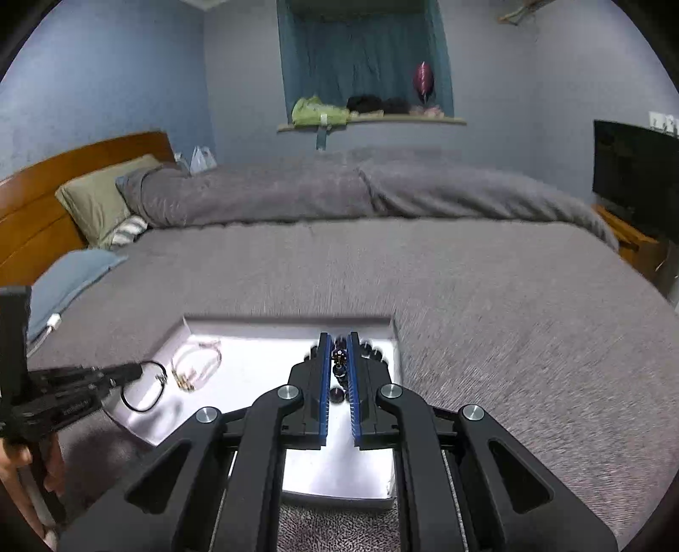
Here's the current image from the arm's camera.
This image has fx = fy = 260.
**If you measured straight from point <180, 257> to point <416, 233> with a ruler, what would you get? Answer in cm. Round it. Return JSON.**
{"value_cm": 59}

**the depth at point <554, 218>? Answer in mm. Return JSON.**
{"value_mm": 521}

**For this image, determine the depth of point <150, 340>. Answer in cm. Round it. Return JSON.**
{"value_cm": 33}

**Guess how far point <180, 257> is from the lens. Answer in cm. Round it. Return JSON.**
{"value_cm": 61}

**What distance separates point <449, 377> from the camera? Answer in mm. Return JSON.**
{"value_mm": 226}

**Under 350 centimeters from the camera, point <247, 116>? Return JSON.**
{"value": true}

